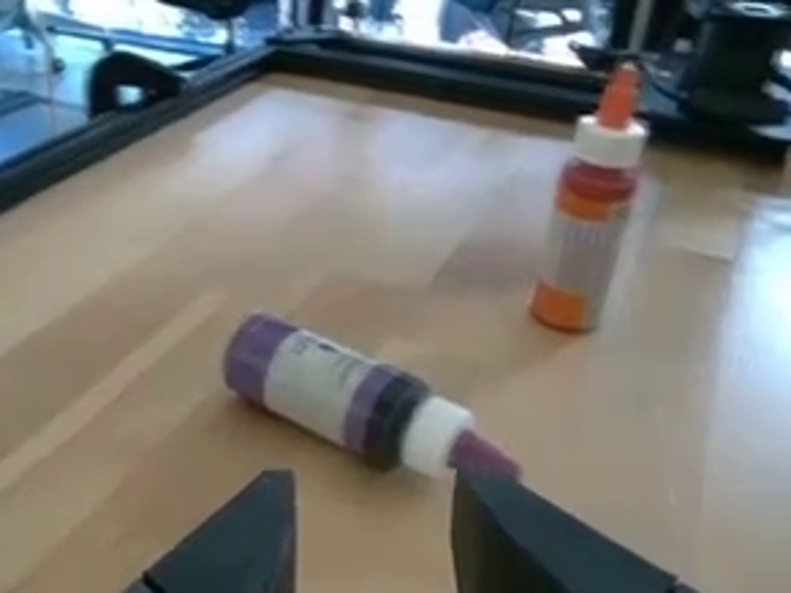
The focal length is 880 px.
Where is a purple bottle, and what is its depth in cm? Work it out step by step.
Pixel: (343, 393)
Opposite edges: (350, 451), (393, 366)
Size in pixels = √((393 - 350)² + (451 - 366)²) = 95 px
True size ≈ 3.5 cm
Depth = focal length · true size / size in pixels = 880 · 3.5 / 95 = 32.4 cm
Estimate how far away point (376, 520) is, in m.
0.307
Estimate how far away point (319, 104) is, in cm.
70.9
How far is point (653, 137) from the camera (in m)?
0.659
